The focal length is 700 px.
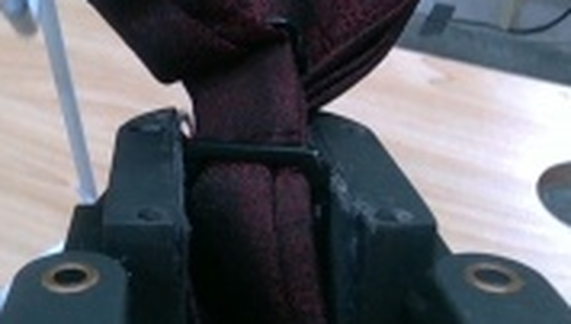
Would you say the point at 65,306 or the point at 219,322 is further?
the point at 219,322

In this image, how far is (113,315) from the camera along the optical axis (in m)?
0.063

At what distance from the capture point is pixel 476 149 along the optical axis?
1.273 ft

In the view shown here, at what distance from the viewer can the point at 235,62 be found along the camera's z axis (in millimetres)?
98

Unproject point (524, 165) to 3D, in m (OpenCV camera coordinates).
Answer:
(0.121, 0.001, 0.380)

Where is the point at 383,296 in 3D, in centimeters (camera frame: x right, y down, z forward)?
(1.0, 1.5, 8.0)

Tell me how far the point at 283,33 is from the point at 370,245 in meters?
0.033

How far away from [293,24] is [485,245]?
0.267 meters

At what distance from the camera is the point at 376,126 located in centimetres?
40.0

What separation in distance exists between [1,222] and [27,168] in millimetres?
40

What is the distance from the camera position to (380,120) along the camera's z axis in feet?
1.326

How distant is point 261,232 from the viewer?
0.087 m

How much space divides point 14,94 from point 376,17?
37.4 centimetres

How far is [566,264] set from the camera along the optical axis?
1.098 feet

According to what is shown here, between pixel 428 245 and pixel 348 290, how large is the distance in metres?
0.010

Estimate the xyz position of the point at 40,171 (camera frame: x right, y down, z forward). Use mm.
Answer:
(-136, 5, 372)

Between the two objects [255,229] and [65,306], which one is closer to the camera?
[65,306]

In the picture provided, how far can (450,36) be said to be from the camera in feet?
5.311

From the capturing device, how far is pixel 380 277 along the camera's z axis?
7.9 cm

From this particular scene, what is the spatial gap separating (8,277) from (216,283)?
265mm
